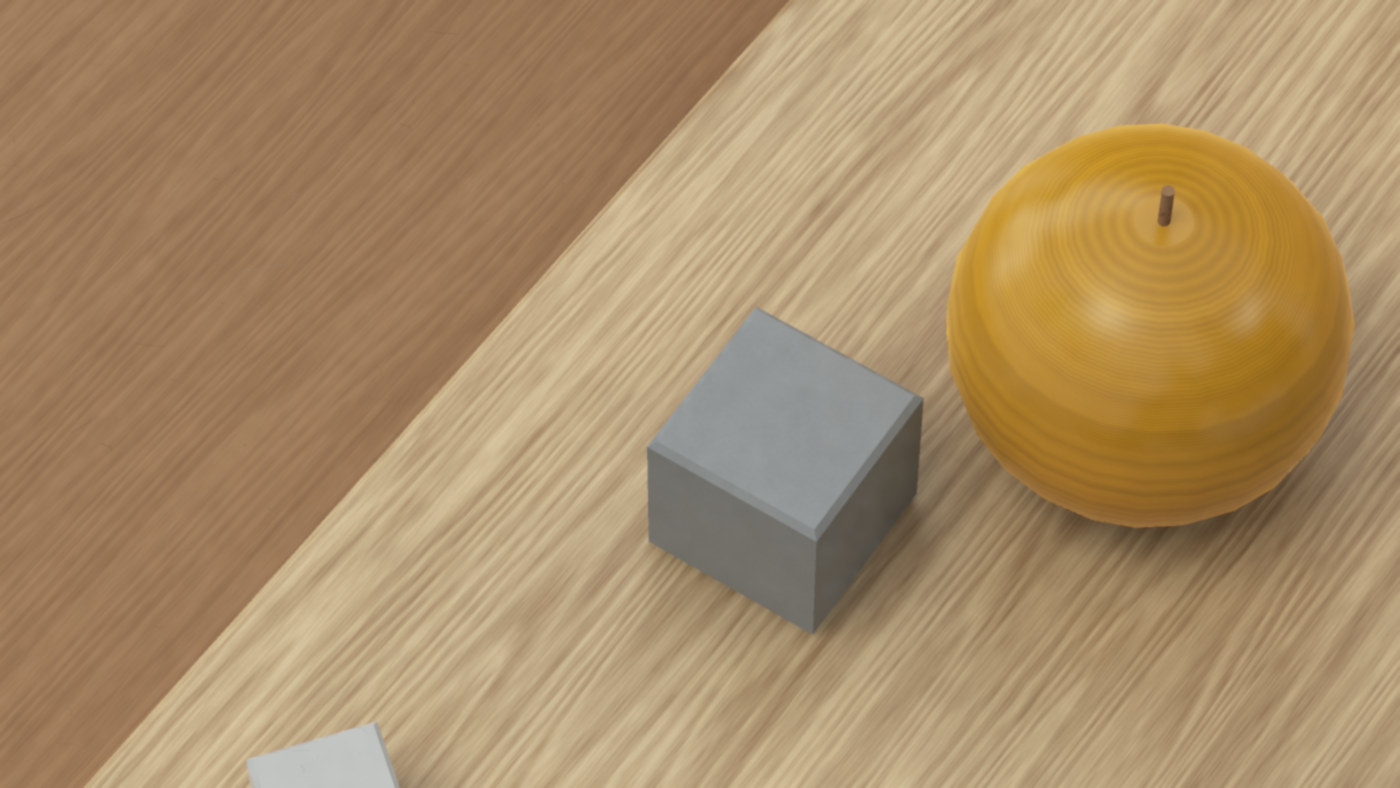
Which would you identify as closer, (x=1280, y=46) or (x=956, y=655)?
(x=956, y=655)

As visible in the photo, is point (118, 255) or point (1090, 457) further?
point (118, 255)

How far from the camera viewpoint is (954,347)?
955mm

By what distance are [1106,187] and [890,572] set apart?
0.09 m

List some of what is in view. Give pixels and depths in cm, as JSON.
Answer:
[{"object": "cube", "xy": [784, 469], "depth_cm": 94.4}]

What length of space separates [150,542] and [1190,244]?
94.2 centimetres

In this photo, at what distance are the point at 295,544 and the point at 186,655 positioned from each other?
0.06 m

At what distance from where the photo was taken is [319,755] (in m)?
0.93

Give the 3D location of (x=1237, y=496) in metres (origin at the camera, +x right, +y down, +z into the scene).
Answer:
(0.104, 0.020, 0.948)

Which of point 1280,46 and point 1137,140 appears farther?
point 1280,46

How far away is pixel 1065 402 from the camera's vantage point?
932 millimetres

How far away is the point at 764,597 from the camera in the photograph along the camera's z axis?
3.173 ft

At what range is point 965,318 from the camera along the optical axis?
37.35 inches

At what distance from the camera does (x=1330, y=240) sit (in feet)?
3.13

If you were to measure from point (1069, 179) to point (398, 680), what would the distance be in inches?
6.44

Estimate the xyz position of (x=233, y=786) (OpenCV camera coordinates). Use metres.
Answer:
(-0.090, 0.076, 0.951)

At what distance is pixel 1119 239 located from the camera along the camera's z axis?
3.056 ft

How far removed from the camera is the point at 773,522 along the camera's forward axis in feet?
3.09
